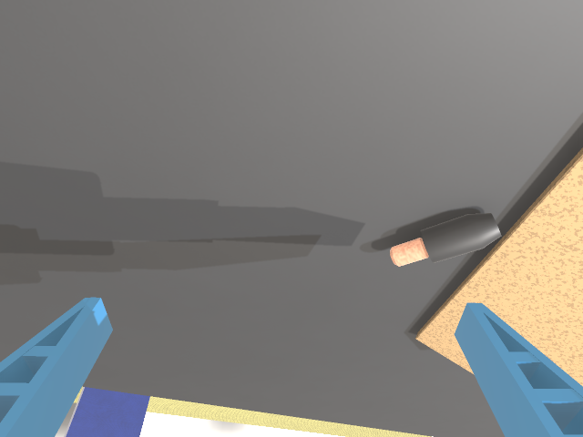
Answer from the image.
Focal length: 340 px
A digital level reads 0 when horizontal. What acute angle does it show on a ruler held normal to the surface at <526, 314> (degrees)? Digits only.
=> 57
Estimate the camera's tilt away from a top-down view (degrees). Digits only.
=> 49
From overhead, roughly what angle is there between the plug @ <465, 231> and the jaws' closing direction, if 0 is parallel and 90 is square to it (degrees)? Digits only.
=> 35
